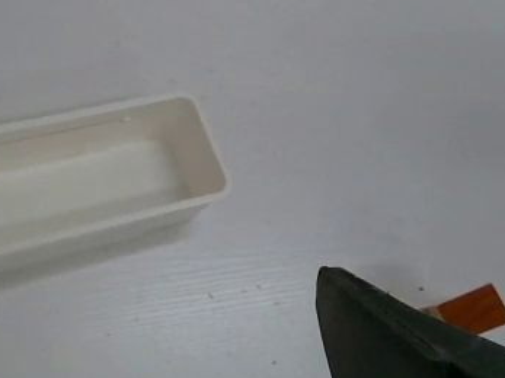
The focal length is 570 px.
In which lateral direction, left or right, does the white tray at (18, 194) sit relative to the gripper? My answer: left.
how far in front of the tool tip is the white tray, along the approach
(Unit: cm) About 22.2cm, forward only.
